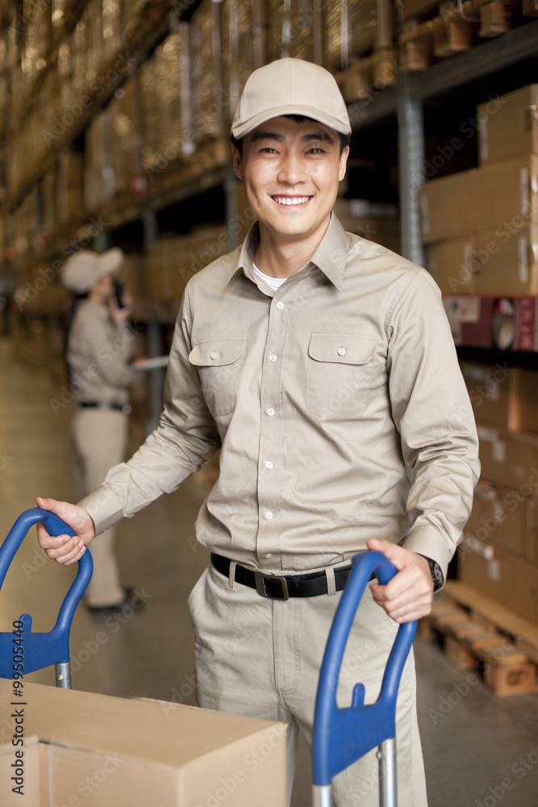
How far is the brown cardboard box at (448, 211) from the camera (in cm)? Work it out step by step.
Opposite edges: (476, 169), (423, 242)
Actual span ≈ 38.3 cm
Span in the image = sqrt((476 - 423)^2 + (242 - 169)^2) = 90 px
Focal length ≈ 810 px
Depth = focal length * actual span / span in the image = 810 * 38.3 / 90 = 344.7 cm
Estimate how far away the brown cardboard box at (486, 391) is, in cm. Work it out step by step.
Opposite edges: (489, 366), (489, 426)
Actual span ≈ 25.9 cm
Span in the image = 426 - 366 = 60 px
Depth = focal length * actual span / span in the image = 810 * 25.9 / 60 = 349.6 cm
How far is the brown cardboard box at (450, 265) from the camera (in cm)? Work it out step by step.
Opposite edges: (451, 240), (450, 294)
Actual span ≈ 23.5 cm
Span in the image = sqrt((451 - 450)^2 + (294 - 240)^2) = 54 px
Depth = focal length * actual span / span in the image = 810 * 23.5 / 54 = 352.5 cm
